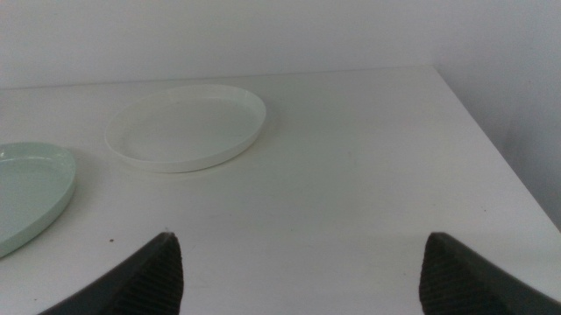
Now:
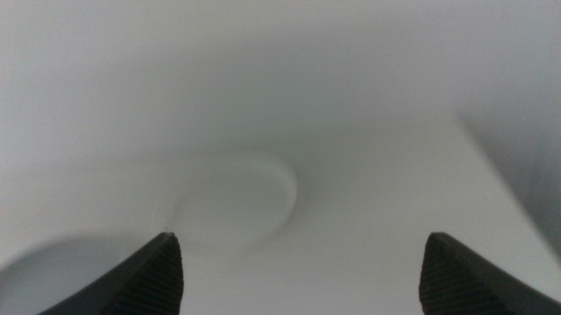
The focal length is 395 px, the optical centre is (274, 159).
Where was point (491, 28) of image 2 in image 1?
out of view
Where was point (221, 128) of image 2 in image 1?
[191, 61]
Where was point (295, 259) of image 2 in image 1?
[256, 174]
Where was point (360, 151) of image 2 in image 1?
[335, 91]
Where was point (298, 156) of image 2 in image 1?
[270, 92]
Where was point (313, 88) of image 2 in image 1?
[291, 25]
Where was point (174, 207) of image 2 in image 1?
[132, 126]
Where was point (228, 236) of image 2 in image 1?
[186, 152]
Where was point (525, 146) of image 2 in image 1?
[499, 109]
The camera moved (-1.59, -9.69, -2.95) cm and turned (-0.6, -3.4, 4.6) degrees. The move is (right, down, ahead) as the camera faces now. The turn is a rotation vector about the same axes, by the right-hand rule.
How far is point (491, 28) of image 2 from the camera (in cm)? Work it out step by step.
Match in image 1: out of view, so can't triangulate
Estimated depth ≈ 55.4 cm
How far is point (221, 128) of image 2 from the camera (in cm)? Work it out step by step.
Match in image 1: (191, 61)
Lens distortion: small
Without the rotation = (191, 61) rotated by (0.6, 3.4, -4.6) degrees = (207, 64)
Shift in y = 64 - 128 = -64 px
Pixels from centre = 64 - 159 = -95 px
Depth = (focal length · move down - pixels from centre · move ahead) / shift = (395 · (-9.69) - (-95) · (-2.95)) / (-64) = (-3827.55 - 280.25) / (-64) = -4107.8 / (-64) = 64.2 cm
